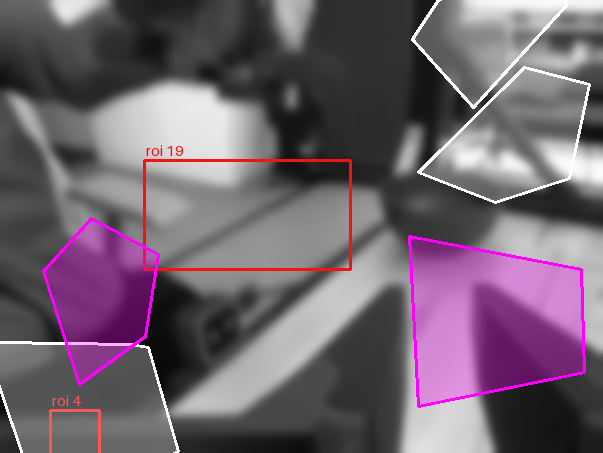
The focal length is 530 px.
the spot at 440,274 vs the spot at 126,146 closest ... spot at 440,274
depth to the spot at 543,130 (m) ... 0.985
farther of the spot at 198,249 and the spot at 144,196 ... spot at 198,249
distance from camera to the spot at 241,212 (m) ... 3.066
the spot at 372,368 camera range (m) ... 0.069
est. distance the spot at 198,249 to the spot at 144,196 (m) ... 1.604
